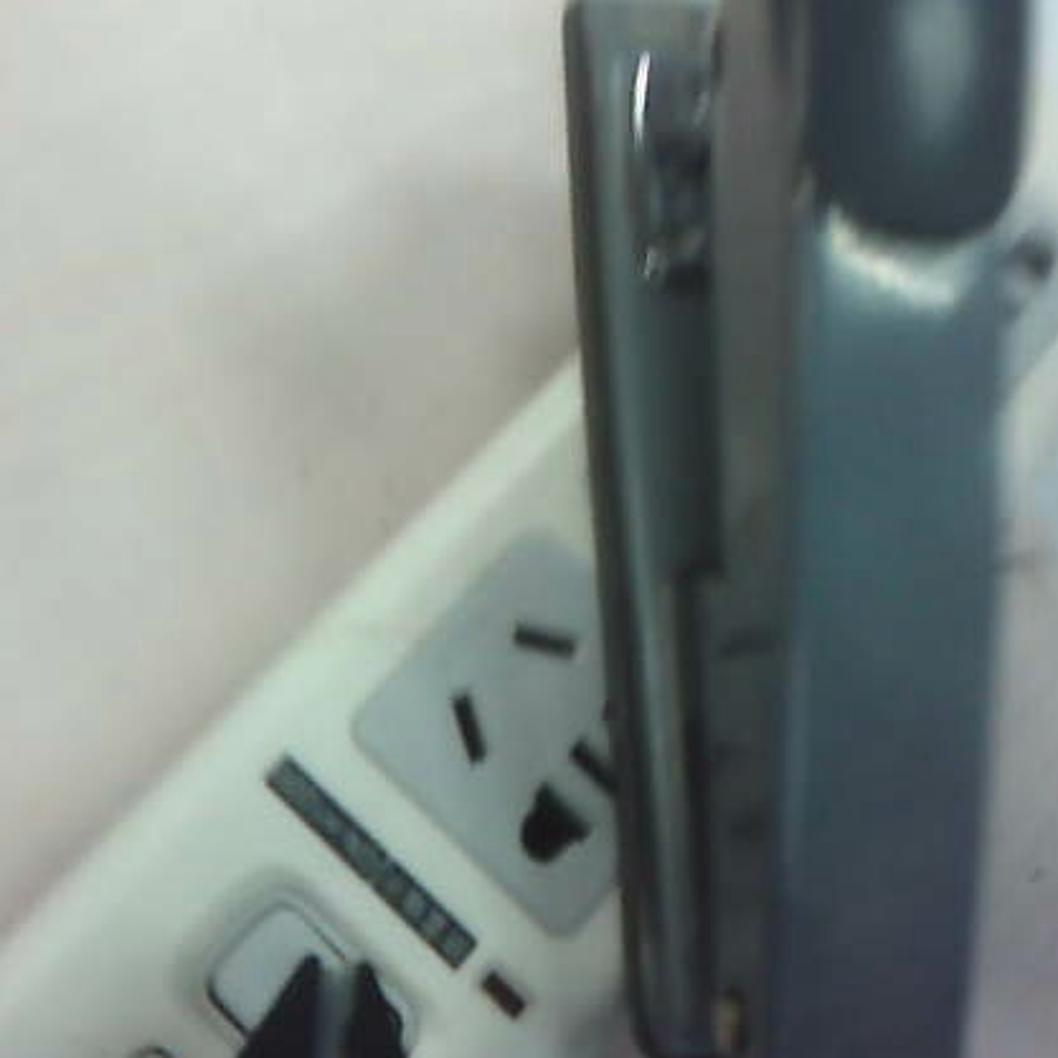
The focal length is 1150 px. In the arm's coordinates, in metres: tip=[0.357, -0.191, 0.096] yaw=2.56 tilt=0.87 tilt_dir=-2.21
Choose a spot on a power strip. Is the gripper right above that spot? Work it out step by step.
Power strip: pixel (394, 808)
Going straight down, the gripper lands at: (336, 977)
Error right in the image ≈ 0.006 m
Error up in the image ≈ 0.017 m
Image right, in the arm's axes = (cos(yaw), sin(yaw)) = (cos(2.56), sin(2.56)) = (-0.836, 0.549)
Image up, in the arm's axes = (-sin(yaw), cos(yaw)) = (-0.549, -0.836)
Move = error right × image right + error up × image up = 0.006 × (-0.836, 0.549) + 0.017 × (-0.549, -0.836) = (-0.014, -0.011) m
New position = tip + move = (0.357, -0.191) + (-0.014, -0.011) = (0.343, -0.202) m
Distance to move = √((-0.014)² + (-0.011)²) = 0.018 m
Lined up (within 0.02 m)? 0.018 < 0.02, so yes
